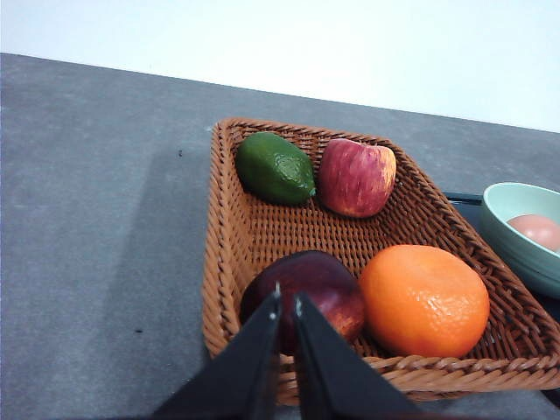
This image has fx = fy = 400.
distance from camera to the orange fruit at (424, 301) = 21.8 cm
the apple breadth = 6.8 cm
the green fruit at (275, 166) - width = 5.8 cm
